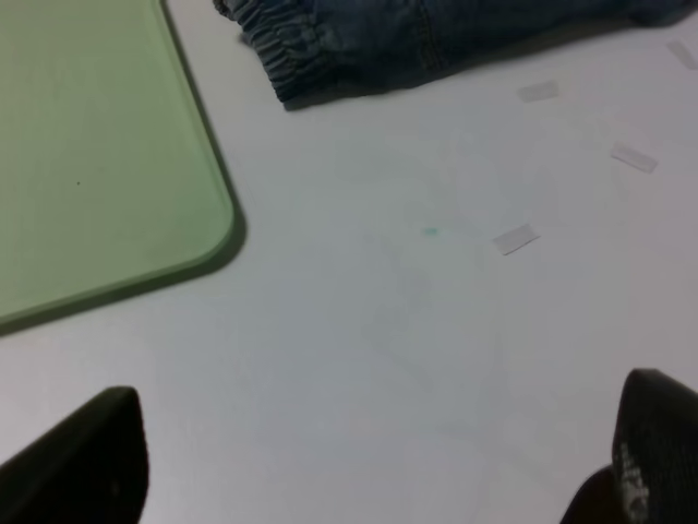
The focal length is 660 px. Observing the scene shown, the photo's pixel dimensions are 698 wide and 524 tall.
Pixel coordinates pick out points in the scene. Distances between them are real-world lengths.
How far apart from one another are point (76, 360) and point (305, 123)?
8.21 inches

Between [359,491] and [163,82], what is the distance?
29.8 centimetres

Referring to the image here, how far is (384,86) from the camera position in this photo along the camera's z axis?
0.463m

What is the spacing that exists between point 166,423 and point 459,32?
1.022 ft

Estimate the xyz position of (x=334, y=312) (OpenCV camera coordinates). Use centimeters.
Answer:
(-0.8, 3.0, 38.0)

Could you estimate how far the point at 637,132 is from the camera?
0.455 meters

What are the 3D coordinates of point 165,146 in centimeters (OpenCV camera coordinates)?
(-11.8, -7.2, 42.8)

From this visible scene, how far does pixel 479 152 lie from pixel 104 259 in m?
0.246

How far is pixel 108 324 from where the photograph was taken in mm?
371

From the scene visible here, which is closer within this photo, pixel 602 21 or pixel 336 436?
pixel 336 436

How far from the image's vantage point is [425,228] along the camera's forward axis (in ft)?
1.348

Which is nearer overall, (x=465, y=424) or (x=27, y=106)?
(x=465, y=424)

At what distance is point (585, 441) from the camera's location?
0.346 meters

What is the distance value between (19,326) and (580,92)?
0.393 meters

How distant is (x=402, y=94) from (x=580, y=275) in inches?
6.89

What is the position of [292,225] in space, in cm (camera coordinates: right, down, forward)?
(-3.4, -2.1, 41.0)

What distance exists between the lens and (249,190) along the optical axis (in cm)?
42.2

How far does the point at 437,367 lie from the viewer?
36.5 centimetres

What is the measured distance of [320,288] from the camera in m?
0.388

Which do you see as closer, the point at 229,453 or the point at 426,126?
the point at 229,453

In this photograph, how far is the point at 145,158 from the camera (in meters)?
0.423
